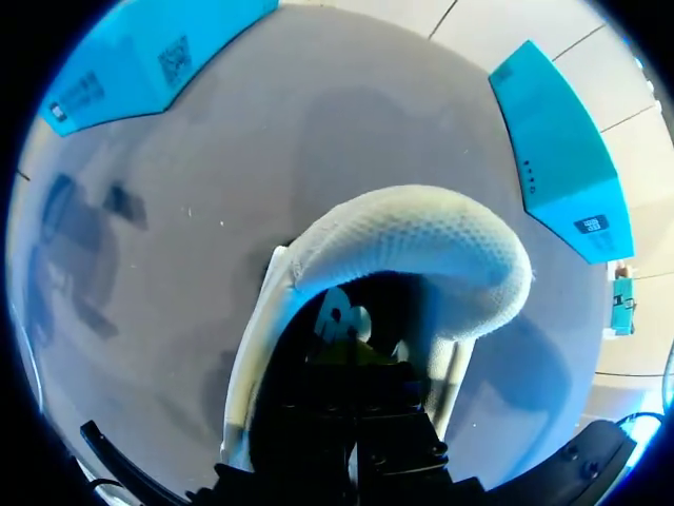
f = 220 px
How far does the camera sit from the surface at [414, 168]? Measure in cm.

roughly 16.8 cm

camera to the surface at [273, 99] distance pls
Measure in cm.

roughly 14.6 cm

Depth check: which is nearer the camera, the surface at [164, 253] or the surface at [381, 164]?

the surface at [164, 253]

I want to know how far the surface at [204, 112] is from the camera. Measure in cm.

roughly 12.9 cm

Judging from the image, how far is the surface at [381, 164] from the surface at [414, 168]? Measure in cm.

roughly 3.0 cm

